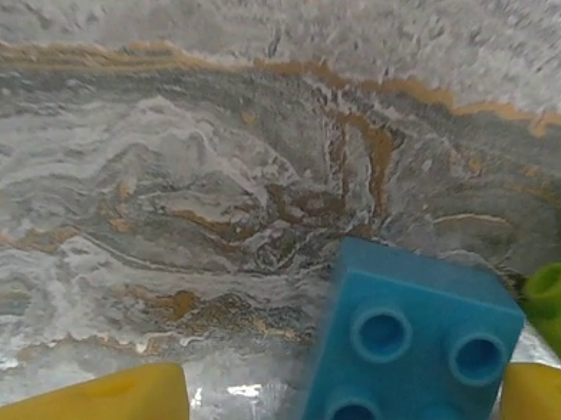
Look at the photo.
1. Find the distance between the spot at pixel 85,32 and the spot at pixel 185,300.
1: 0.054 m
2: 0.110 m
1: 0.054 m
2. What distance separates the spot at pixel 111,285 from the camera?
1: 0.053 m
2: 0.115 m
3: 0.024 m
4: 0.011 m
2: 0.115 m
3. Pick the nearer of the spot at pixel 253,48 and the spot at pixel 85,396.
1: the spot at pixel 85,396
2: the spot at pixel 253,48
1: the spot at pixel 85,396
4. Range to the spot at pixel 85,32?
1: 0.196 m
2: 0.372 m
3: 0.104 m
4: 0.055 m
3: 0.104 m
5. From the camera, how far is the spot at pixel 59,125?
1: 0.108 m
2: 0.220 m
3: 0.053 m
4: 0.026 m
1: 0.108 m
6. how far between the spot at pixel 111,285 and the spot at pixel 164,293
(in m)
0.010 m
